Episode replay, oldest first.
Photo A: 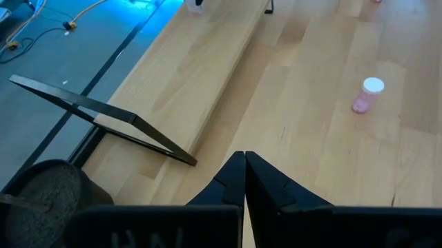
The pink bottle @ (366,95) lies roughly 304 mm from the fingertips.
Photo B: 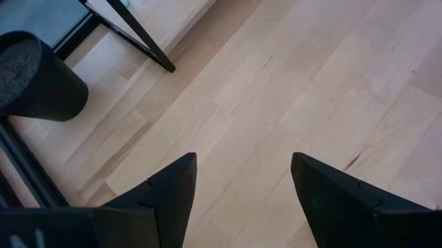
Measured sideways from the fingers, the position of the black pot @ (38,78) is 247 mm left.
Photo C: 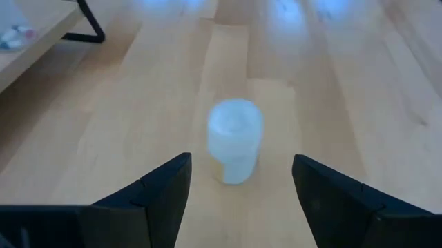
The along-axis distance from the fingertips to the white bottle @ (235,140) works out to 15 mm.
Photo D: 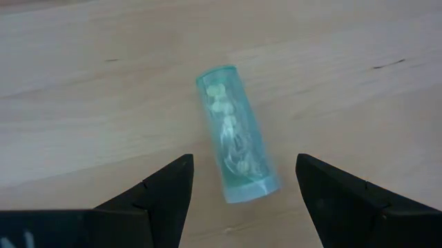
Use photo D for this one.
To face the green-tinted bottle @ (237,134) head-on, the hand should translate 3 mm left and 12 mm up.
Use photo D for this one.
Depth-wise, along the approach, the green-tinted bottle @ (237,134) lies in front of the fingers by 9 mm.
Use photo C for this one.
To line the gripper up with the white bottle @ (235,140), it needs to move 4 mm left.
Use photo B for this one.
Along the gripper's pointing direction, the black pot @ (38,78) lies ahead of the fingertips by 188 mm.
